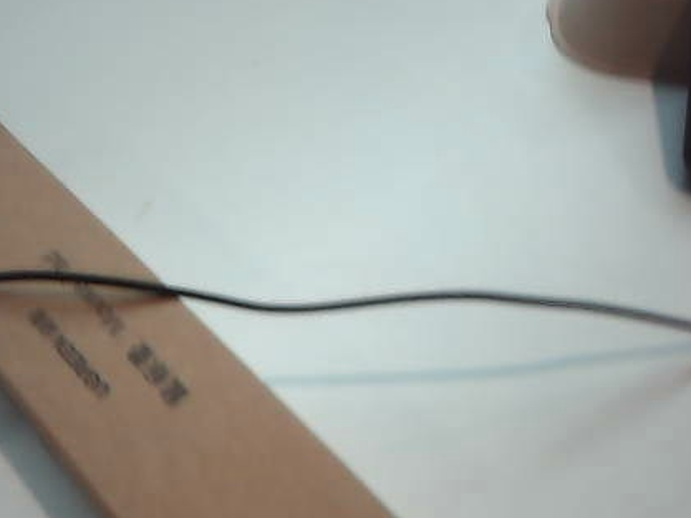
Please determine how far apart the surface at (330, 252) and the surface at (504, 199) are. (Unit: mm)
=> roughly 99 millimetres
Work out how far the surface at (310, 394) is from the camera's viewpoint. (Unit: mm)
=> roughly 328 millimetres
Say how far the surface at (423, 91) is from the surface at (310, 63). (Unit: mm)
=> roughly 72 millimetres
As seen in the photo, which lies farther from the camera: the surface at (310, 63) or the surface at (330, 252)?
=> the surface at (310, 63)
